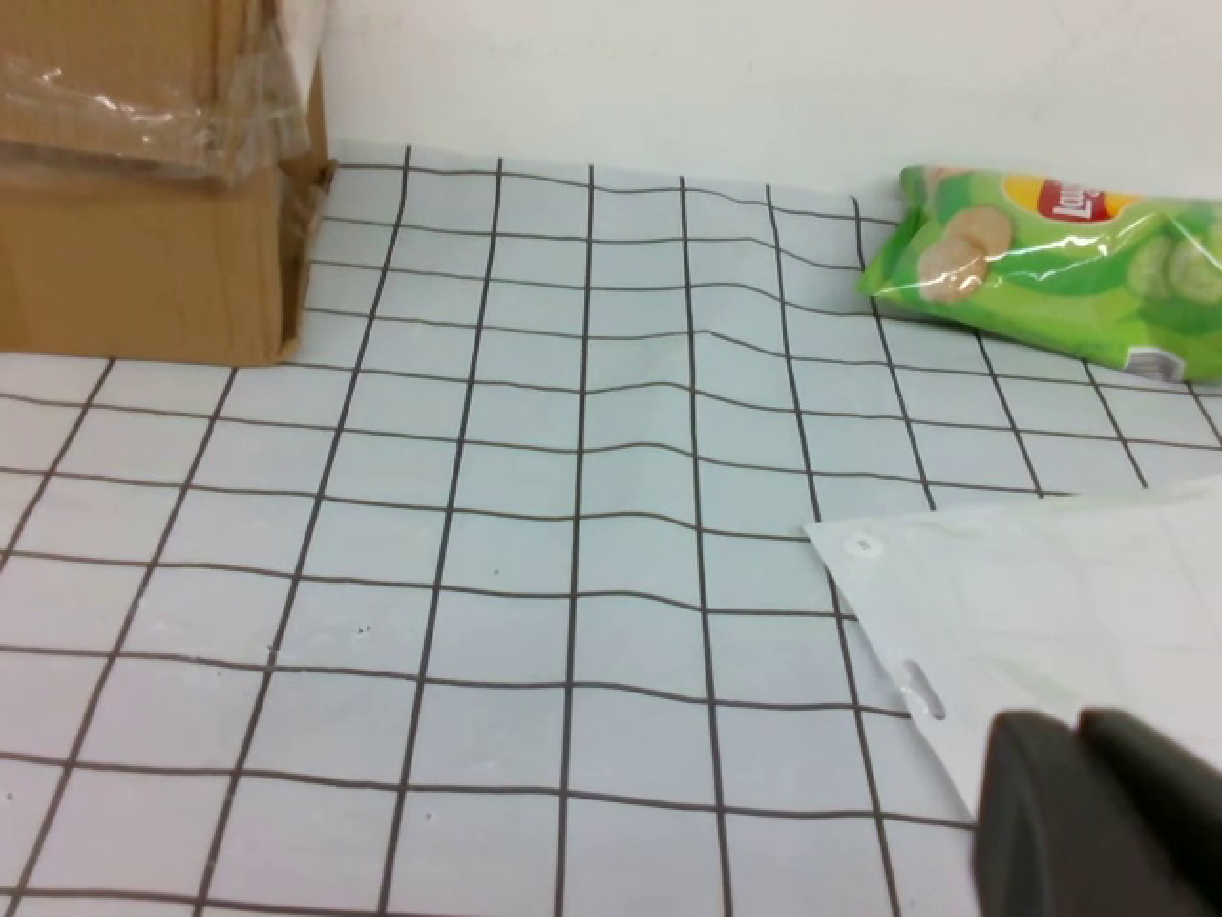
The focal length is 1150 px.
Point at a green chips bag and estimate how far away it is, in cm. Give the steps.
Pixel: (1060, 260)
Endpoints: (1039, 346), (1062, 182)
Size in the image = sqrt((1062 - 1039)^2 + (346 - 182)^2) = 166 px
Actual size ≈ 7.3 cm
Distance = focal length * actual size / size in the image = 1150 * 7.3 / 166 = 50.6 cm
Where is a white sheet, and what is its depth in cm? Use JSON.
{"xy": [1070, 614], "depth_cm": 40.7}
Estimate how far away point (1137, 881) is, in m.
0.085
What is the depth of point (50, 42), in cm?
33.7
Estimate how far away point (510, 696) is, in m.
0.344
